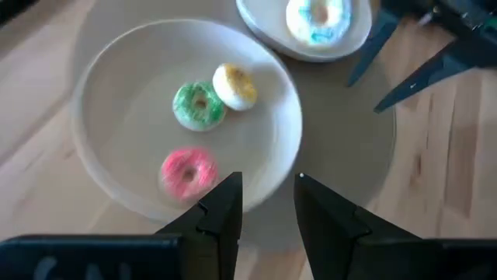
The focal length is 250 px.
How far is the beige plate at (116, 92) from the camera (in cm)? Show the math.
Real size ≈ 19.9 cm
Edge pixels: (73, 133), (299, 102)
Size in the image = √((299 - 73)² + (133 - 102)²) = 228 px
Depth = focal length × real size / size in the image = 250 × 19.9 / 228 = 21.8 cm
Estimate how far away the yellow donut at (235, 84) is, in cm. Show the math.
Real size ≈ 4.8 cm
Edge pixels: (223, 64), (245, 108)
Size in the image = √((245 - 223)² + (108 - 64)²) = 49 px
Depth = focal length × real size / size in the image = 250 × 4.8 / 49 = 24.5 cm
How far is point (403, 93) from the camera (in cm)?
19.3
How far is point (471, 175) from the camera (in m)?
0.333
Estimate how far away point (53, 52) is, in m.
0.242
